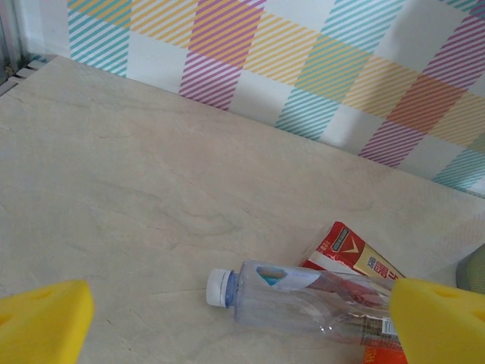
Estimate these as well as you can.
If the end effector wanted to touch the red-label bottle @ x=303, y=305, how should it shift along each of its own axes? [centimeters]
It's 5.2cm to the right, 12.0cm down and 10.2cm forward.

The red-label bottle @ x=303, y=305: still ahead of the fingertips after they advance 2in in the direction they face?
Yes.

